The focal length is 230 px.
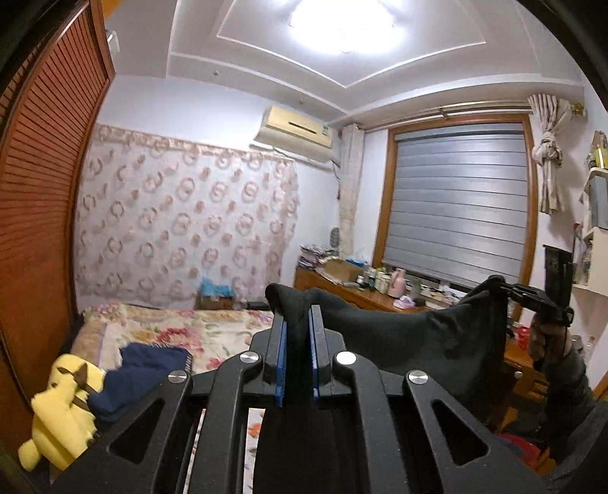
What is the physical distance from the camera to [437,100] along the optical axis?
4.476 ft

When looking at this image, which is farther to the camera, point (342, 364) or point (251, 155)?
point (251, 155)

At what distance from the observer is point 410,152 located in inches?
73.49

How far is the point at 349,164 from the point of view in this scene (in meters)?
2.225

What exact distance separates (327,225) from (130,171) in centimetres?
206.4

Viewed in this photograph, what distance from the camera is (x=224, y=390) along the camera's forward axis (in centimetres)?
6.0

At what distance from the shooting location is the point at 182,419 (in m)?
0.050

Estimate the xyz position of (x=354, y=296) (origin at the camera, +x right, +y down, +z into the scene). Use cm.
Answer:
(43.4, 30.3, 178.4)

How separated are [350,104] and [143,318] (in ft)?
8.068

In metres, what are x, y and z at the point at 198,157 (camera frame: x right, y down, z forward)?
(-0.864, -0.855, 1.782)

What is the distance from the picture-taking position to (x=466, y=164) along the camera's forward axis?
1.410m

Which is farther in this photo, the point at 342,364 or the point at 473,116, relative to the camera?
the point at 473,116

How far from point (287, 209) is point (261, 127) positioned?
0.840m

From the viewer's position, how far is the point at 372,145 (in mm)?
2177

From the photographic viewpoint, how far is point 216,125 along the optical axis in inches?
70.37

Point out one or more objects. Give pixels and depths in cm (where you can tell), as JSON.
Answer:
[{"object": "yellow plush toy", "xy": [61, 418]}, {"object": "black garment", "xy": [414, 334]}, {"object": "bed", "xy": [182, 331], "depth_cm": 115.5}]

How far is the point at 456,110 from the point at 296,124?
1484mm
